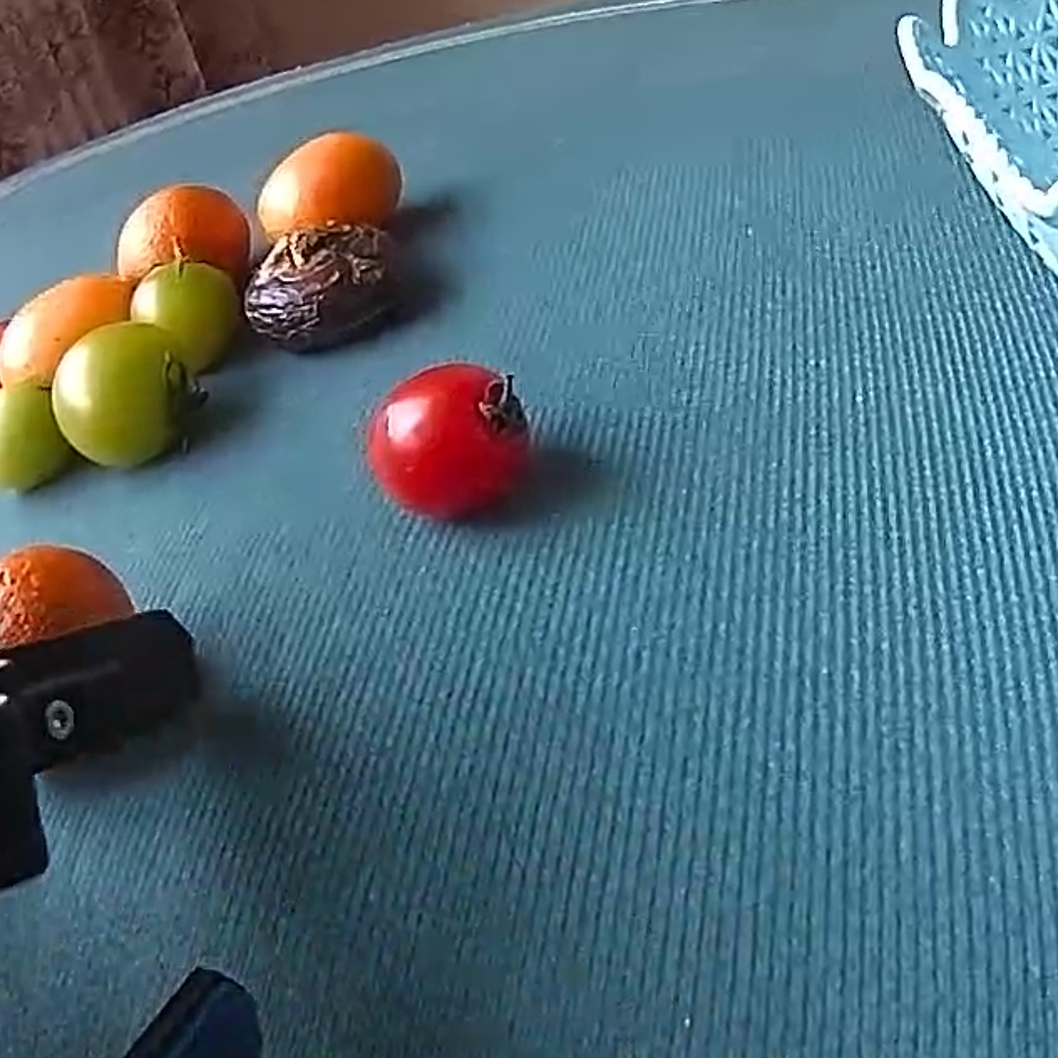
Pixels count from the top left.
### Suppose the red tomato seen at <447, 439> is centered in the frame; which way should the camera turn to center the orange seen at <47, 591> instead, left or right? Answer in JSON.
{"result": "left"}

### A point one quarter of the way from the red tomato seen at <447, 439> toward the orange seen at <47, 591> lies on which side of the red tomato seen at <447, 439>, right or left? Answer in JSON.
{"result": "left"}

